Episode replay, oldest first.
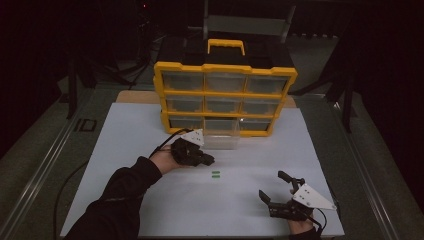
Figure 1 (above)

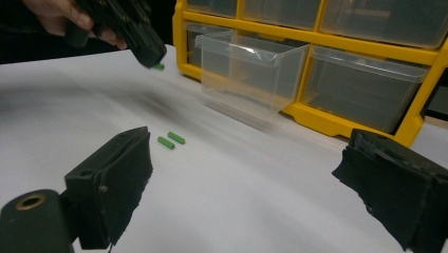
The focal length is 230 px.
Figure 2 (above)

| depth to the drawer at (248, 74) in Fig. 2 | 27 centimetres |
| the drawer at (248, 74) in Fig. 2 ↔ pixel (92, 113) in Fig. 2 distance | 22 centimetres |
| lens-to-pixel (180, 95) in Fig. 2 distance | 38 centimetres |
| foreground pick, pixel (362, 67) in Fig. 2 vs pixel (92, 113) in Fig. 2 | Pixel (362, 67) in Fig. 2 |
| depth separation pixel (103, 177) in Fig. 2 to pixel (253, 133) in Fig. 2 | 23 centimetres |
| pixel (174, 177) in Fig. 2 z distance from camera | 22 centimetres |
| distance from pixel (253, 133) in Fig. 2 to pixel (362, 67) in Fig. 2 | 14 centimetres |
